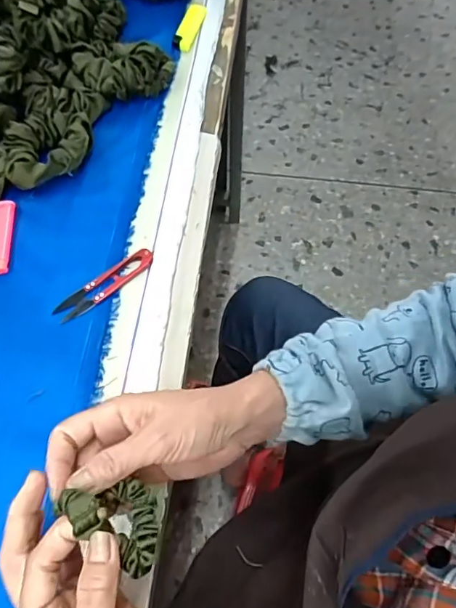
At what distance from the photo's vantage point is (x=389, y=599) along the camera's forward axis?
0.851ft

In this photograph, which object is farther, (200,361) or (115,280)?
(200,361)

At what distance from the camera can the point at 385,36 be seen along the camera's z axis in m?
2.07

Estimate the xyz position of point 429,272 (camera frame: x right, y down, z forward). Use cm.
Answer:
(59.1, -9.3, 143.1)

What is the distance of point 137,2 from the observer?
25.91 inches

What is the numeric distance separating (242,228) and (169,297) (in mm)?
1070

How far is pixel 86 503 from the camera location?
0.26 meters

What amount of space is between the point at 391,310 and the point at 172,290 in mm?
188

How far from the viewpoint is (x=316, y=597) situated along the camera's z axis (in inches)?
10.46

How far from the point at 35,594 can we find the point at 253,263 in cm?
120.0

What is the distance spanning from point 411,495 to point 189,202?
338mm

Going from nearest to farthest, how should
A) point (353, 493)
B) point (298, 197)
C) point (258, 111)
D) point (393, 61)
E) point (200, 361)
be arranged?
point (353, 493), point (200, 361), point (298, 197), point (258, 111), point (393, 61)

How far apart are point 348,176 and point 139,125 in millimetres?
1189

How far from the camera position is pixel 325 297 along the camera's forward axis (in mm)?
1350

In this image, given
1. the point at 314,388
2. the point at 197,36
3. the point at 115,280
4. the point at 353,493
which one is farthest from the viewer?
the point at 197,36

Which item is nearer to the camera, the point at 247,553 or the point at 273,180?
the point at 247,553

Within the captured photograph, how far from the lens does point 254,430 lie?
12.62 inches

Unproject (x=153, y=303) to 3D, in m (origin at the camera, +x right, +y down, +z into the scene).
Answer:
(-0.067, -0.001, 0.439)

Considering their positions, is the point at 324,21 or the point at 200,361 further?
the point at 324,21

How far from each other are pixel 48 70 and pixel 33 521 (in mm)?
484

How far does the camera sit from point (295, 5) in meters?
2.22

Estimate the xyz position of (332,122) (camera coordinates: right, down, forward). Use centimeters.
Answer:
(37.9, -65.6, 177.3)

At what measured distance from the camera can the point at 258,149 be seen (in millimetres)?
1656
